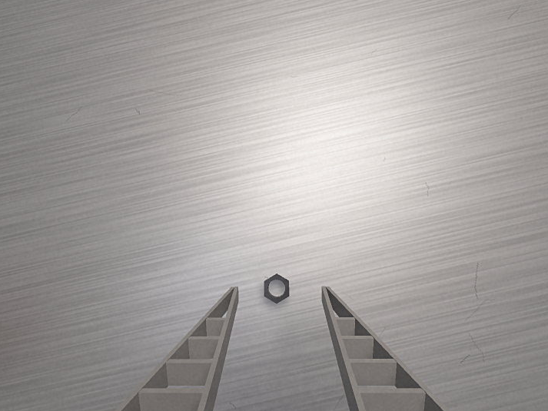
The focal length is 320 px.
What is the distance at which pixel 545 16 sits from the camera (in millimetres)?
192

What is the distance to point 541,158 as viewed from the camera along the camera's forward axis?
177mm

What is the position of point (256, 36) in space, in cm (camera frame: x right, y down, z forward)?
(-1.1, -10.3, 19.8)

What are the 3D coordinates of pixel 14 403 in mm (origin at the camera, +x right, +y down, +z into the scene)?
(-133, 102, 166)

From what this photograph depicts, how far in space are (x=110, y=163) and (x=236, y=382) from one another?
13.9 cm

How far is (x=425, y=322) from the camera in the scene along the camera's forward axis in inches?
6.48

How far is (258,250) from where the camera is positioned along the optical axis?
6.87 inches

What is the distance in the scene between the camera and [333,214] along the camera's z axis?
0.18 metres

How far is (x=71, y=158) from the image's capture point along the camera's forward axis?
189mm

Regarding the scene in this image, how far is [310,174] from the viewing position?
0.18 m

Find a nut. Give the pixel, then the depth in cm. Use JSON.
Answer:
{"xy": [273, 297], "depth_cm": 16.3}

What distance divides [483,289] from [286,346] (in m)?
0.10

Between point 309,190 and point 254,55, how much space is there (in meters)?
0.09

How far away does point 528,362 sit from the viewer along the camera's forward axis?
0.16 meters

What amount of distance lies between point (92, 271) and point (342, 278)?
0.442 feet

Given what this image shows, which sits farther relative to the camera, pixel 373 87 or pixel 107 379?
pixel 373 87

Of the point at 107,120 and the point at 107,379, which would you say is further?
the point at 107,120

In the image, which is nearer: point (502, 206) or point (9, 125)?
point (502, 206)
